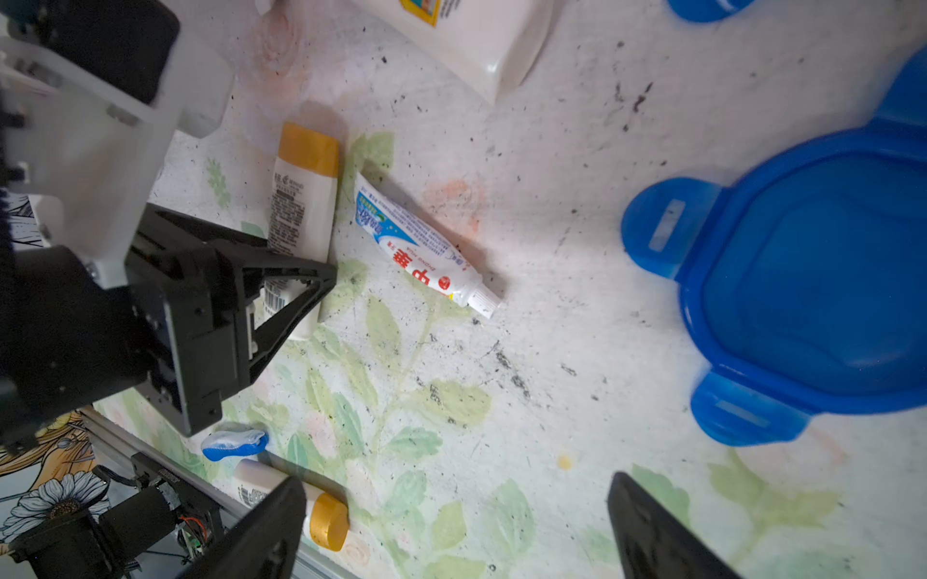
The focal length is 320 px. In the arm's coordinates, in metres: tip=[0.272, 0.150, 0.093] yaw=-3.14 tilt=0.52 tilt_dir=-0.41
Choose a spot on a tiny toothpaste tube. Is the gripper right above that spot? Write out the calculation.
Tiny toothpaste tube: at (421, 245)
Where the gripper would land: (533, 366)
Offset right in the image ≈ -0.059 m
Offset up in the image ≈ 0.056 m
Image right, in the arm's axes = (cos(yaw), sin(yaw)) = (cos(-3.14), sin(-3.14)) = (-1.000, -0.002)
Image up, in the arm's axes = (-sin(yaw), cos(yaw)) = (0.002, -1.000)
Move = offset right × image right + offset up × image up = -0.059 × (-1.000, -0.002) + 0.056 × (0.002, -1.000) = (0.059, -0.056) m
Goal = tip + move = (0.272, 0.150) + (0.059, -0.056) = (0.331, 0.094) m
Distance to move = √(0.059² + (-0.056)²) = 0.081 m
Lined up (within 0.02 m)? 0.081 ≥ 0.02, so no
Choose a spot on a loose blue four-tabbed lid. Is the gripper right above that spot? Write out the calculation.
Loose blue four-tabbed lid: at (802, 281)
Where the gripper would land: (533, 366)
Offset right in the image ≈ 0.090 m
Offset up in the image ≈ 0.052 m
Image right, in the arm's axes = (cos(yaw), sin(yaw)) = (cos(-3.14), sin(-3.14)) = (-1.000, -0.002)
Image up, in the arm's axes = (-sin(yaw), cos(yaw)) = (0.002, -1.000)
Move = offset right × image right + offset up × image up = 0.090 × (-1.000, -0.002) + 0.052 × (0.002, -1.000) = (-0.090, -0.052) m
Goal = tip + move = (0.272, 0.150) + (-0.090, -0.052) = (0.182, 0.098) m
Distance to move = √((-0.090)² + (-0.052)²) = 0.104 m
Lined up (within 0.02 m)? 0.104 ≥ 0.02, so no
